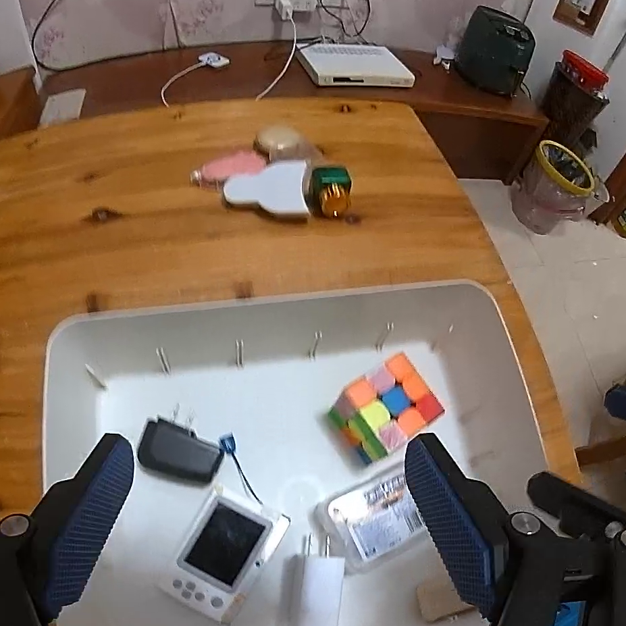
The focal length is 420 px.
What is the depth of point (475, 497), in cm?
7.9
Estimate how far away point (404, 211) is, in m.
0.41
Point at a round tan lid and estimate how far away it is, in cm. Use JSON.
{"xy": [281, 138], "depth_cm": 43.0}
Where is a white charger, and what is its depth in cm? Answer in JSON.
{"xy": [315, 594], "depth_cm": 21.0}
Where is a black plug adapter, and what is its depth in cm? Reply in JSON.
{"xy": [177, 452], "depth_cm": 26.6}
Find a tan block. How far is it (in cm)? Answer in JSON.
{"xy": [437, 601], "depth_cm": 21.6}
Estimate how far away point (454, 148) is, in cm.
121.8
